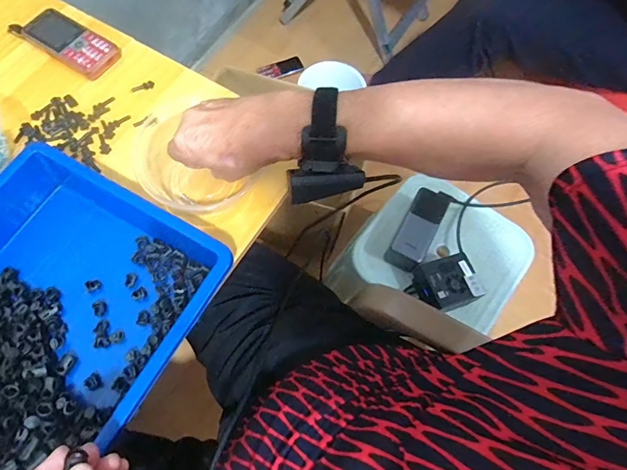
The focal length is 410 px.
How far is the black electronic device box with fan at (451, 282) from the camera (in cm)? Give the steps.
Opposite edges: (411, 294), (475, 276)
Actual size parallel to the image plane ≈ 10.3 cm
Size in pixels = √((475 - 411)² + (294 - 276)²) = 66 px
Depth = focal length · actual size / size in pixels = 410 · 10.3 / 66 = 64.0 cm
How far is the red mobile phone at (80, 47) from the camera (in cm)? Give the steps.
Opposite edges: (30, 21), (109, 68)
Actual size parallel to the image plane ≈ 12.1 cm
Size in pixels = √((109 - 30)² + (68 - 21)²) = 92 px
Depth = focal length · actual size / size in pixels = 410 · 12.1 / 92 = 53.9 cm
